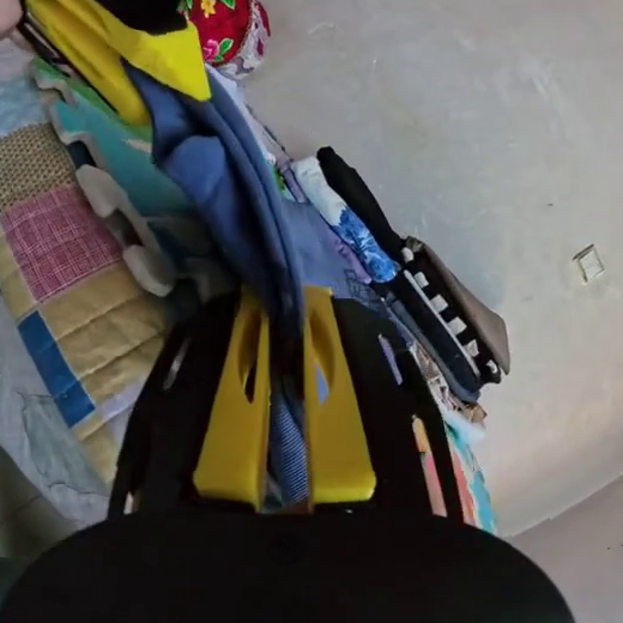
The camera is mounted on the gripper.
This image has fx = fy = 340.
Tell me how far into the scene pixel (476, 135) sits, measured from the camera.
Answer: 105.0 cm.
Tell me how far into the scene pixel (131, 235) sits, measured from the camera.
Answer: 23.0 cm.
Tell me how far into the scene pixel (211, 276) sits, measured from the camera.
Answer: 26.4 cm.
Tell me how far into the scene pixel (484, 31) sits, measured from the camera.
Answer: 90.9 cm.
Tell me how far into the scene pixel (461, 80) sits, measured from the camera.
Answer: 99.7 cm.
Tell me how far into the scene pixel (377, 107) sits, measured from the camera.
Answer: 109.9 cm.
